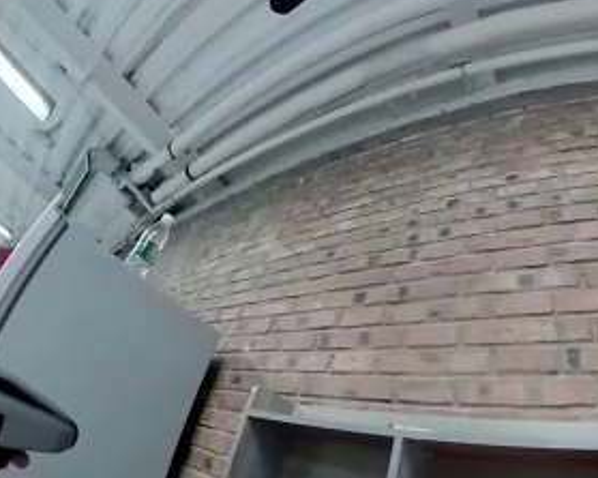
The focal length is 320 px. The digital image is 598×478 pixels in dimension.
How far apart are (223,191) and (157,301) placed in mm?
1592

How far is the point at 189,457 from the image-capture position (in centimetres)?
77.6

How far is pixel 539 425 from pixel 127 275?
91.5cm

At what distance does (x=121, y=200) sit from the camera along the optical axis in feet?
8.889

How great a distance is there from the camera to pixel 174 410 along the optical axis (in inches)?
30.09

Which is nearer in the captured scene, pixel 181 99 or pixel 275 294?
pixel 275 294

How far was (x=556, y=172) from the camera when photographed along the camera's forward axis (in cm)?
68.7

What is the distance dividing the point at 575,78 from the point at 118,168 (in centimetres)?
305.4

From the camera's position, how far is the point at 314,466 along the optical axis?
0.519 m

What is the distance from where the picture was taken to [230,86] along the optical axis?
2032 millimetres

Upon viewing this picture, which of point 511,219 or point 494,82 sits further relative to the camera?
point 494,82

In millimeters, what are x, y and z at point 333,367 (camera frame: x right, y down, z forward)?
(70, 286, 684)

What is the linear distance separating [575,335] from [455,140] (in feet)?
2.761

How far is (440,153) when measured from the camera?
105.8cm

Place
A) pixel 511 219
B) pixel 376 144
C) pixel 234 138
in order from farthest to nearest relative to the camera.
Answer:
1. pixel 234 138
2. pixel 376 144
3. pixel 511 219

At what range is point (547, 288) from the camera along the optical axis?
19.45 inches

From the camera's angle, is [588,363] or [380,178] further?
[380,178]

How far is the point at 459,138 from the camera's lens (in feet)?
3.477

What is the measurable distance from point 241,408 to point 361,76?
126.5cm

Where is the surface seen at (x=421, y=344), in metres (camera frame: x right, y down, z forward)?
(0.242, 0.205, 0.587)

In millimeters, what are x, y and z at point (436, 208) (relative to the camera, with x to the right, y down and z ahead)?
(372, -96, 859)

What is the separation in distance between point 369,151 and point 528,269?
95.3 cm

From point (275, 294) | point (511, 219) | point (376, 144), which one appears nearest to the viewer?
point (511, 219)
